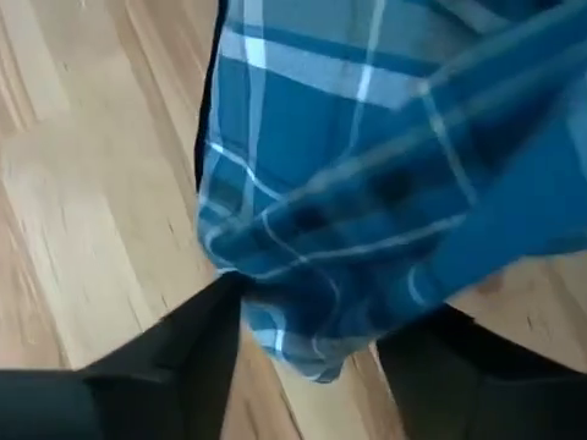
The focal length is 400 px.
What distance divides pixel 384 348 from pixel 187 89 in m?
0.155

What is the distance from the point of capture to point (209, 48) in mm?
194

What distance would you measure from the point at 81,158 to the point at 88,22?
0.069 meters

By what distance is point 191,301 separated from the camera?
0.082m

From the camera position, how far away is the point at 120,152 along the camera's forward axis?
0.625ft

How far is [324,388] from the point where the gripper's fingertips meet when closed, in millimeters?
97

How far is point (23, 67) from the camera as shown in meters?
0.192

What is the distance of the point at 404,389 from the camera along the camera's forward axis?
0.085 m

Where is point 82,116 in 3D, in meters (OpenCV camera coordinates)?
(-0.105, -0.051, 0.191)

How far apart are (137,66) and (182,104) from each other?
0.099 feet

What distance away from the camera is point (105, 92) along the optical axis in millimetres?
192

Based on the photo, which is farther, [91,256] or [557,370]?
[91,256]

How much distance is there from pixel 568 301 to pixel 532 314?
18 millimetres

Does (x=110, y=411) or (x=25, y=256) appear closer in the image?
(x=110, y=411)

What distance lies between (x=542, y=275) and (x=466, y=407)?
0.157 metres

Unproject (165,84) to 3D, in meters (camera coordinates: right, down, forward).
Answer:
(-0.063, -0.067, 0.193)

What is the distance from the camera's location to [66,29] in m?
0.194

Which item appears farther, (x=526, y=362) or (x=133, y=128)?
(x=133, y=128)

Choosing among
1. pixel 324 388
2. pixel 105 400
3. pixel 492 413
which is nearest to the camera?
pixel 105 400

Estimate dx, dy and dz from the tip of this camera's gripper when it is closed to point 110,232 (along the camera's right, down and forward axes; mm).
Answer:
(-94, -14, 79)

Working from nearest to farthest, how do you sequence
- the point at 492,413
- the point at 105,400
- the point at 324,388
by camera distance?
the point at 105,400, the point at 492,413, the point at 324,388

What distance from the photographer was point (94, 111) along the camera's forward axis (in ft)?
0.628

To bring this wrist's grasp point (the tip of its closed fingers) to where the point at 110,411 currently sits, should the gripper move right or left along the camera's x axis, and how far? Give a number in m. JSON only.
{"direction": "left", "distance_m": 0.022}

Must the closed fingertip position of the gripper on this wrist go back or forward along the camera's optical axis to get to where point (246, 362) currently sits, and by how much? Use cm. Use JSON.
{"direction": "forward", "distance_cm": 7.6}

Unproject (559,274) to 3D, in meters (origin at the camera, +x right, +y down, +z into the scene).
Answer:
(0.125, 0.026, 0.191)

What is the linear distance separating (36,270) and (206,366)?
0.533ft

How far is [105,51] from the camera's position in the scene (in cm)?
19.3
